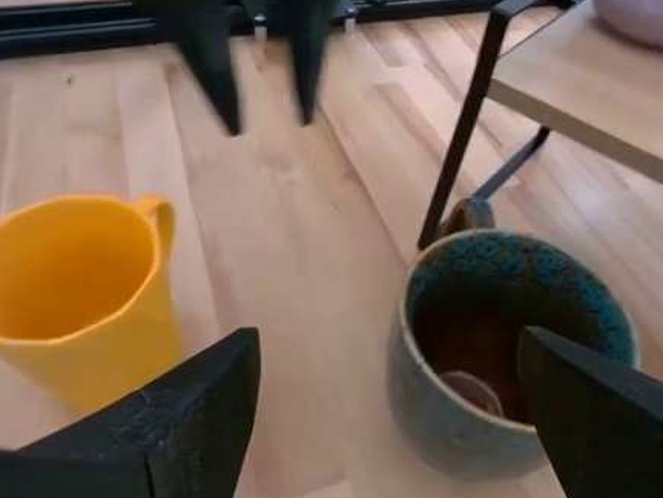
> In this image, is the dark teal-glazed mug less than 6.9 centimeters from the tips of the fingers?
no
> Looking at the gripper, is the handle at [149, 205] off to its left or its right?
left
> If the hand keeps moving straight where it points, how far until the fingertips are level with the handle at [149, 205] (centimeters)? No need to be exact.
17 centimeters
